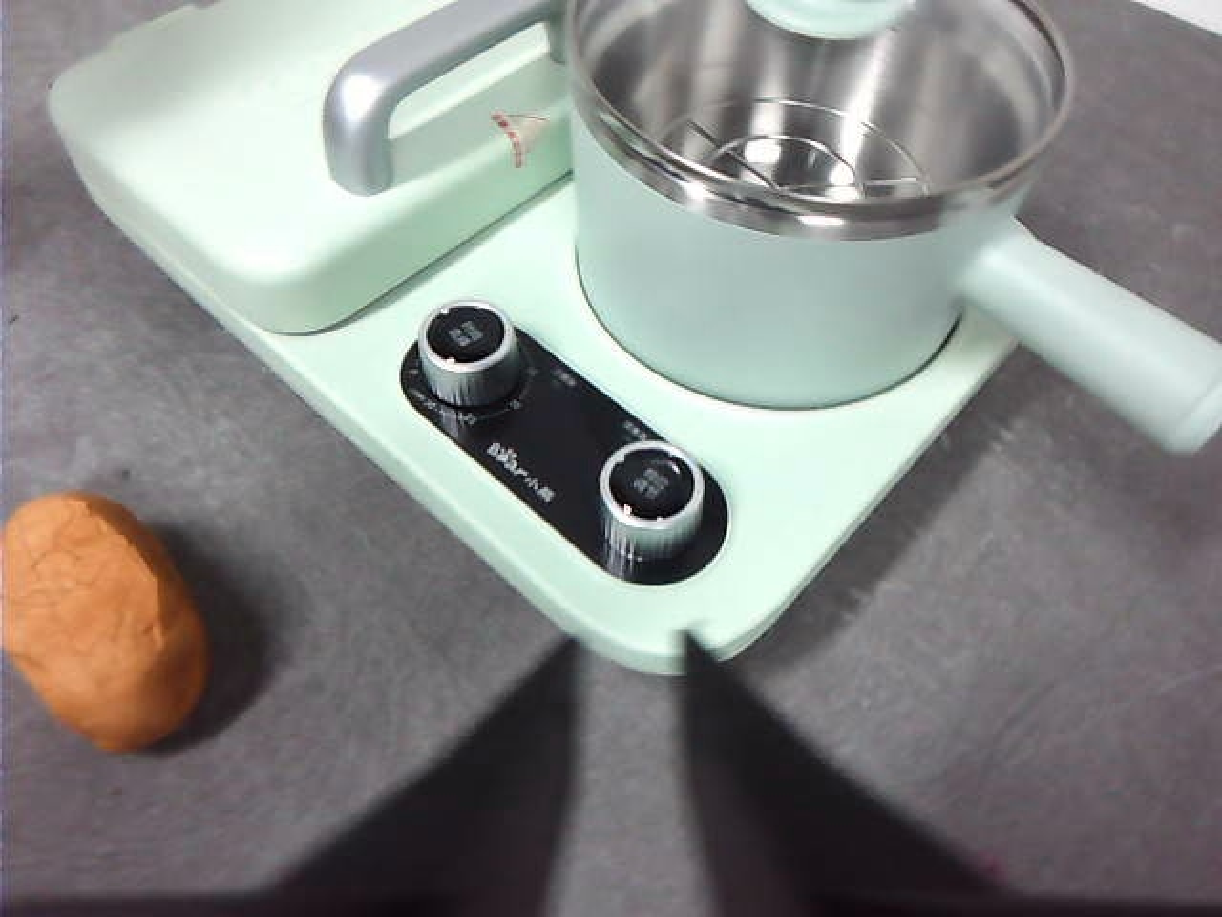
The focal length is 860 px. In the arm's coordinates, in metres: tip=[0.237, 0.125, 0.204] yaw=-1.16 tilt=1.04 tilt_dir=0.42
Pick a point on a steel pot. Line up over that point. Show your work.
Steel pot: pixel (799, 201)
Where the gripper would land: below the image
Error right in the image ~ 0.044 m
Error up in the image ~ 0.147 m
Image right, in the arm's axes = (cos(yaw), sin(yaw)) = (cos(-1.16), sin(-1.16)) = (0.399, -0.917)
Image up, in the arm's axes = (-sin(yaw), cos(yaw)) = (0.917, 0.399)
Move = error right * image right + error up * image up = 0.044 * (0.399, -0.917) + 0.147 * (0.917, 0.399) = (0.152, 0.018) m
New position = tip + move = (0.237, 0.125) + (0.152, 0.018) = (0.389, 0.143) m
Length of the move = sqrt(0.152**2 + 0.018**2) = 0.153 m
Lined up before moving (within 0.02 m)? 0.153 >= 0.02, so no
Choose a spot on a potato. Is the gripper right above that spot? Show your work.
Potato: pixel (104, 629)
Where the gripper would land: below the image
Error right in the image ~ -0.159 m
Error up in the image ~ 0.067 m
Image right, in the arm's axes = (cos(yaw), sin(yaw)) = (cos(-1.16), sin(-1.16)) = (0.399, -0.917)
Image up, in the arm's axes = (-sin(yaw), cos(yaw)) = (0.917, 0.399)
Move = error right * image right + error up * image up = -0.159 * (0.399, -0.917) + 0.067 * (0.917, 0.399) = (-0.002, 0.173) m
New position = tip + move = (0.237, 0.125) + (-0.002, 0.173) = (0.235, 0.298) m
Length of the move = sqrt((-0.002)**2 + 0.173**2) = 0.173 m
Lined up (within 0.02 m)? 0.173 >= 0.02, so no
